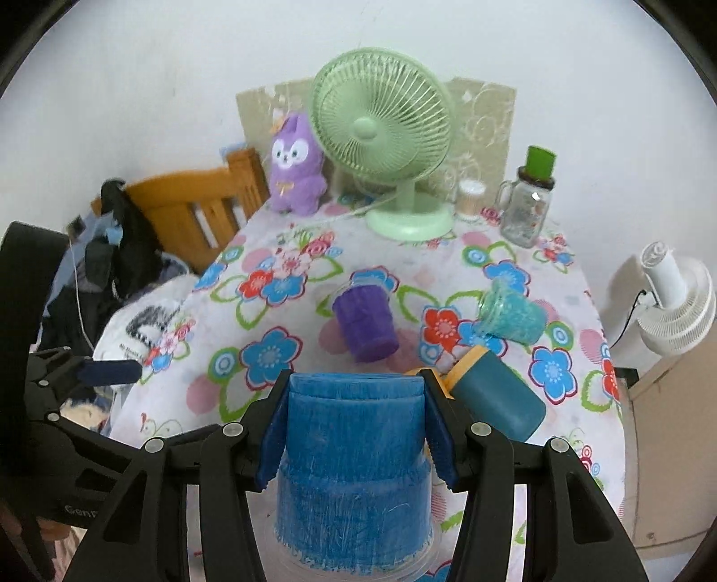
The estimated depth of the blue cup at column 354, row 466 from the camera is 77 mm.
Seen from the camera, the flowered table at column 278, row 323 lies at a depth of 382 mm.
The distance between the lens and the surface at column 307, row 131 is 471 mm.
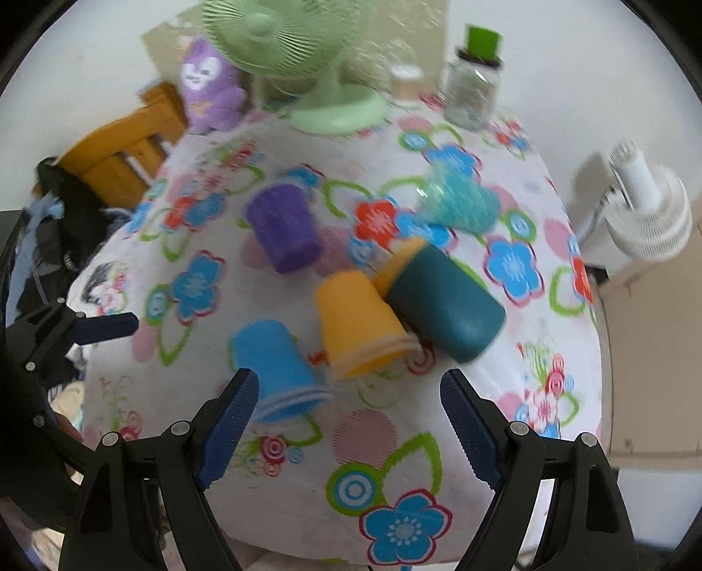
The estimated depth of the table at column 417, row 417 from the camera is 222 mm.
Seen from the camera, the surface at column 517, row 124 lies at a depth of 366 mm.
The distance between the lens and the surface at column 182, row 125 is 439 mm.
